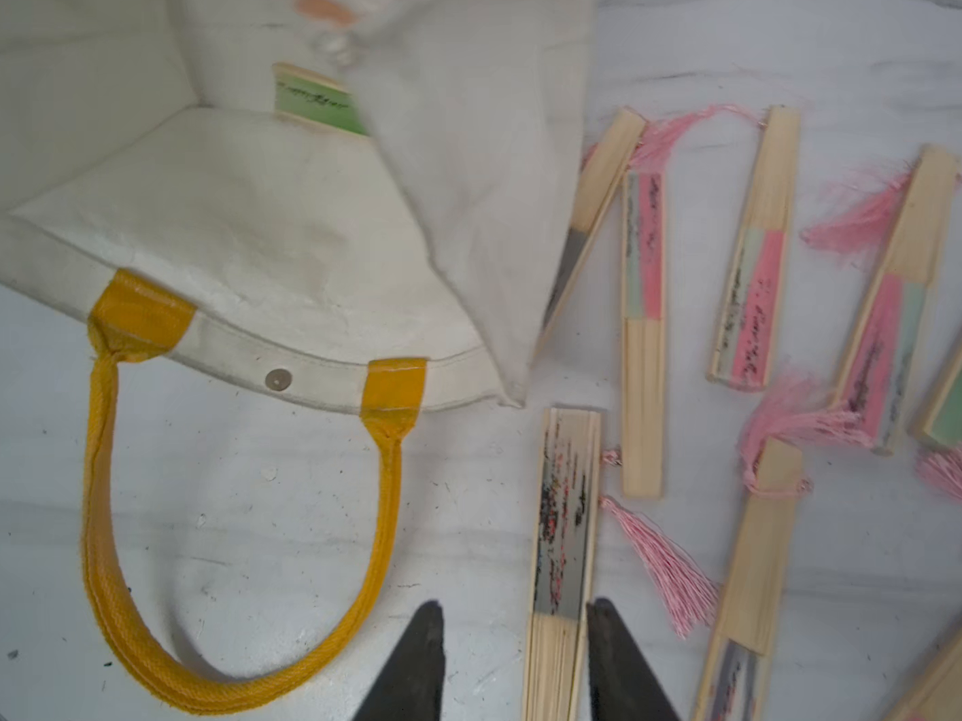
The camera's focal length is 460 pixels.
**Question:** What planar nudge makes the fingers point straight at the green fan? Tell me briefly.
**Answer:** 14.6 cm left and 9.8 cm up should do it.

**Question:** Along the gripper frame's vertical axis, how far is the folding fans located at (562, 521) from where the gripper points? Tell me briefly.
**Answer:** It's 10.1 cm down.

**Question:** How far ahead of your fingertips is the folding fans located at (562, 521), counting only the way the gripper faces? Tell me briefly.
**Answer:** Roughly 13.1 cm ahead of the tips.

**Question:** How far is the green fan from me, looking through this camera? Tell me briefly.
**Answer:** About 32.1 cm from the camera.

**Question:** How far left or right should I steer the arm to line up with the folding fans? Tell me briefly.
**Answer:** 2.3 cm right, more or less.

